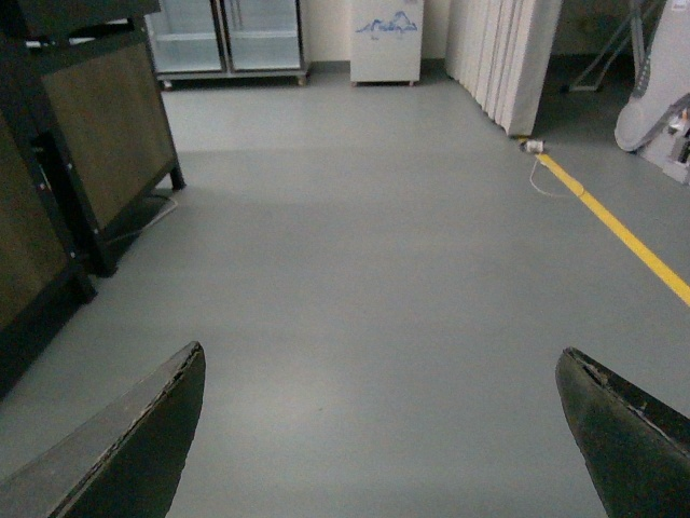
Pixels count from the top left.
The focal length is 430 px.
Relative to the camera, the surface at (x=584, y=389) sits at a depth of 8.8 centimetres.
The surface at (x=629, y=468) has a depth from the camera of 7.7 centimetres.
The surface at (x=568, y=394) lies at roughly 9.4 centimetres from the camera.
The camera is separated from the surface at (x=580, y=384) by 9.0 centimetres.
The camera sees the surface at (x=583, y=398) at a depth of 8.9 centimetres.
Measured point to point, the surface at (x=628, y=394) and the surface at (x=583, y=398) are 1.0 centimetres apart.
The camera's distance to the surface at (x=611, y=466) comes out to 8.1 centimetres.
The straight-line distance between the surface at (x=568, y=394) and the surface at (x=629, y=468) is 1.9 centimetres.
